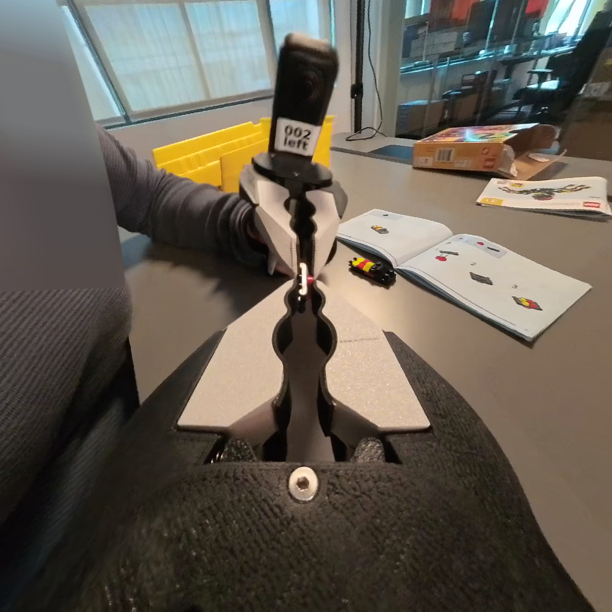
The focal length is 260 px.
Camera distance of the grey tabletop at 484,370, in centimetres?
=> Somewhere near 18.7 cm.
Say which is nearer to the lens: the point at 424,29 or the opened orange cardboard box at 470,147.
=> The opened orange cardboard box at 470,147, I think.
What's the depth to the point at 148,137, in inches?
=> Somewhere near 89.6 in.
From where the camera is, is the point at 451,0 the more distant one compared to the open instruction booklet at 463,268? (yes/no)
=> Yes.
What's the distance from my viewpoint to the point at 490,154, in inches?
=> The depth is 16.6 in.
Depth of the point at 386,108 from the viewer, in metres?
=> The depth is 3.111 m.
